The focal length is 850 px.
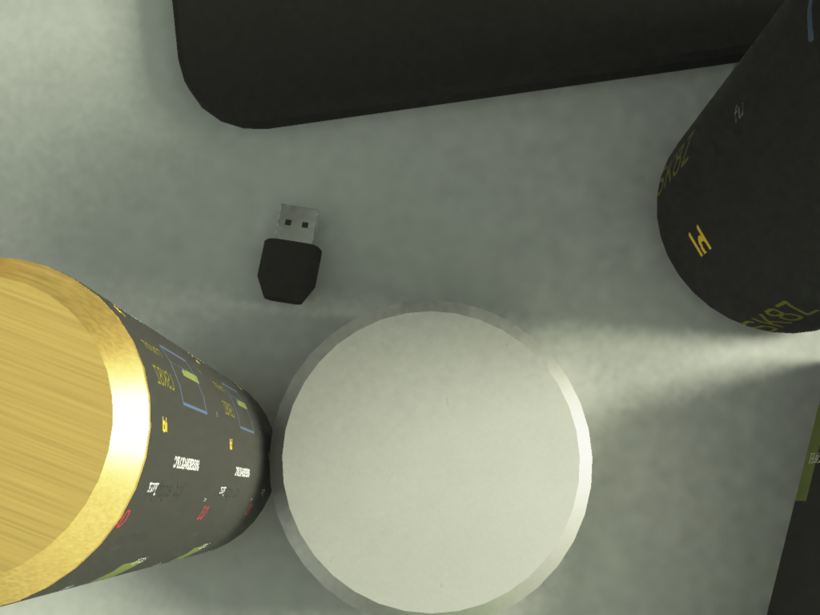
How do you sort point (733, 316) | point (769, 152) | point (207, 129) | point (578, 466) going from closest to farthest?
point (769, 152) → point (578, 466) → point (733, 316) → point (207, 129)

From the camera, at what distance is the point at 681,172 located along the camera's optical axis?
24.1 cm

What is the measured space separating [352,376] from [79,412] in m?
0.106

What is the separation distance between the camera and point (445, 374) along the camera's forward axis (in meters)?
0.225

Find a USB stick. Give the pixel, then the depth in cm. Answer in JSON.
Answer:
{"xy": [291, 256], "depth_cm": 25.8}

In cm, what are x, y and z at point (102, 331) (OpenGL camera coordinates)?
(-4.6, -0.4, -12.8)

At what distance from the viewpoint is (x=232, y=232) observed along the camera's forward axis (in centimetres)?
27.0

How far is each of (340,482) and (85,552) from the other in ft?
0.330

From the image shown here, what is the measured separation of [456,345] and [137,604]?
0.120 metres

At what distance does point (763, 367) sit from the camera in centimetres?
26.1

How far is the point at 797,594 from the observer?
9.08 inches

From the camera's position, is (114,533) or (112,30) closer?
(114,533)

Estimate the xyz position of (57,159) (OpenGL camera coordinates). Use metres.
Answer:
(-0.114, 0.048, -0.276)

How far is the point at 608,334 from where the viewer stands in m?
0.263

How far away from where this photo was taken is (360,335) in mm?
227

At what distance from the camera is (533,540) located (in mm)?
216

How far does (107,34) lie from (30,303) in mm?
187

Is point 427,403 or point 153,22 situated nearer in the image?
point 427,403
